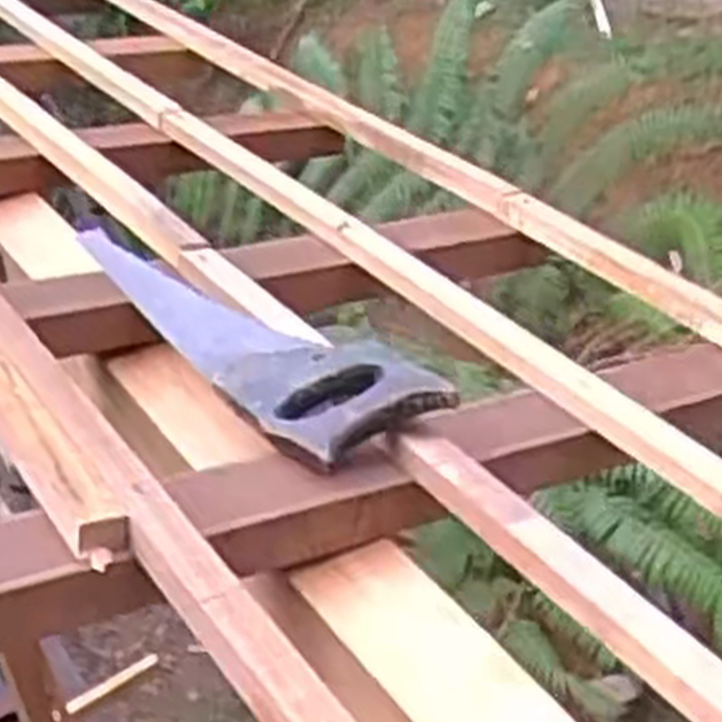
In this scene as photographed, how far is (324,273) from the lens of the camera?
3.717 ft

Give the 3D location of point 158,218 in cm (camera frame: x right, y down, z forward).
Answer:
(-18.0, -12.7, 110.0)

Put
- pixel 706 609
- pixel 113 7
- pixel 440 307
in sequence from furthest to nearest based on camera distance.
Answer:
pixel 706 609
pixel 113 7
pixel 440 307

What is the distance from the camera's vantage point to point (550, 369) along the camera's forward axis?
3.173 feet

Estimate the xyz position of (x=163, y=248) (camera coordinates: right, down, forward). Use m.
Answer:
(-0.173, -0.098, 1.081)

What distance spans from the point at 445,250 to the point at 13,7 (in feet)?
2.64

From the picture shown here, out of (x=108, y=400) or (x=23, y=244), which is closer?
(x=108, y=400)

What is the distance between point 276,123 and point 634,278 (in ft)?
1.70

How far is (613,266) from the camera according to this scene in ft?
3.79

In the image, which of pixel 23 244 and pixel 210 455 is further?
pixel 23 244

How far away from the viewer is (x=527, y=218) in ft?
4.11

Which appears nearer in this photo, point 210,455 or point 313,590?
point 313,590

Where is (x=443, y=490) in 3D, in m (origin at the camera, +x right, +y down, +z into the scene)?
(0.053, 0.084, 0.809)

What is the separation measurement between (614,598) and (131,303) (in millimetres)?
481

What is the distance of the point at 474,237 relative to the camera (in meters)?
1.23

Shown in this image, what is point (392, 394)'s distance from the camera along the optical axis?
0.83 m

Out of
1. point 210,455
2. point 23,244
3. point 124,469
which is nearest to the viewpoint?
point 124,469

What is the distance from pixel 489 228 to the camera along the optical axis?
4.084ft

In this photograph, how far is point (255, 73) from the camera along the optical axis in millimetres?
1591

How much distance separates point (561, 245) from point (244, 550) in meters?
0.55

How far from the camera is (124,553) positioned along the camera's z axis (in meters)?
0.73

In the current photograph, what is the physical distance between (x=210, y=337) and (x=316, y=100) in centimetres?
57.8

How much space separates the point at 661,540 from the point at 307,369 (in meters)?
1.26
